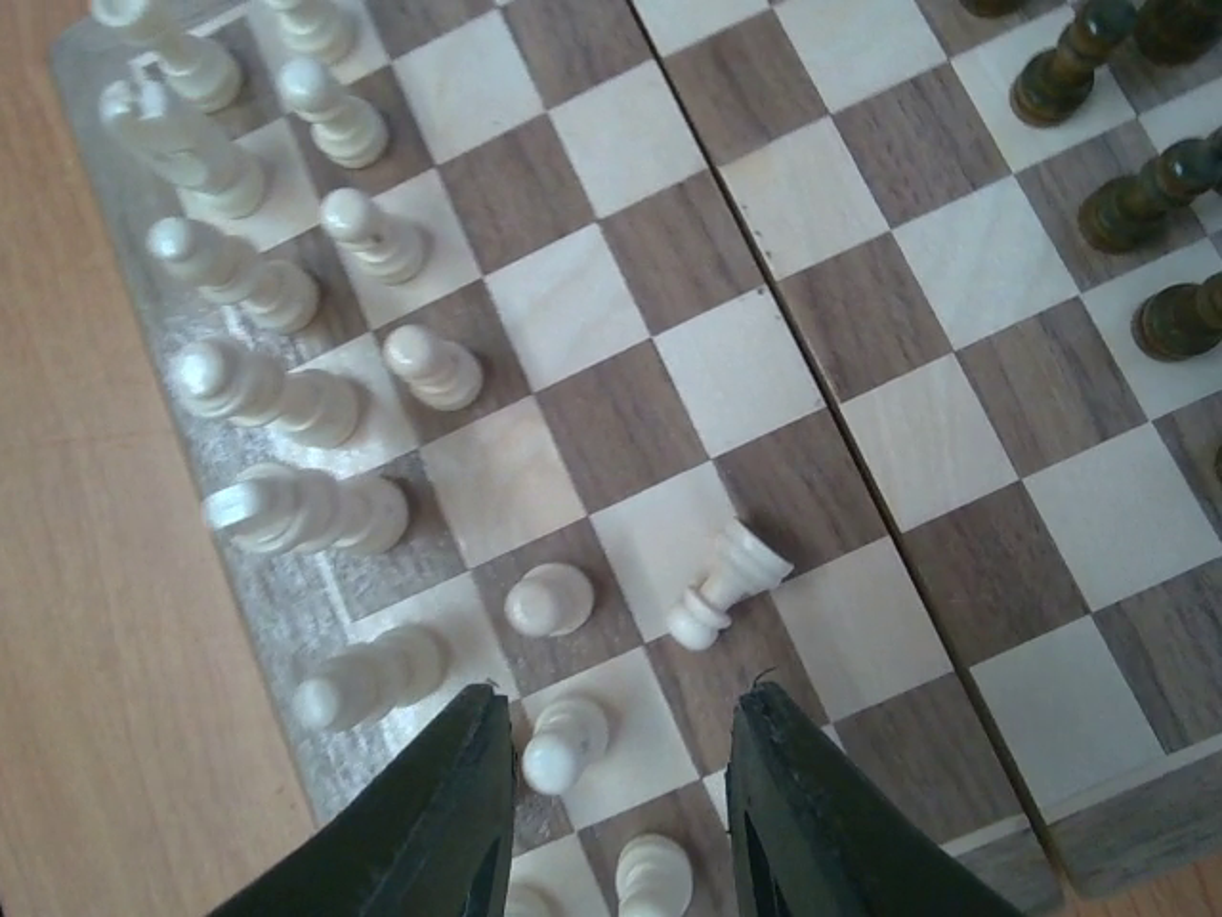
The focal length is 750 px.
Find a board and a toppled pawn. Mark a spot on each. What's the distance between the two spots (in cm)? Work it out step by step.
Board: pixel (652, 405), depth ≈ 16.8 cm
Toppled pawn: pixel (745, 568), depth ≈ 14.8 cm
Offset across the image ≈ 3.8 cm
Depth offset = 16.8 − 14.8 = 2.0 cm
Straight-line distance = √(offset across the image² + depth offset²) = √(3.8² + 2.0²) = 4.3 cm
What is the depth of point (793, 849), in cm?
6.3
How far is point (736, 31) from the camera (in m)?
0.175
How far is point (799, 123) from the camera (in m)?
0.171
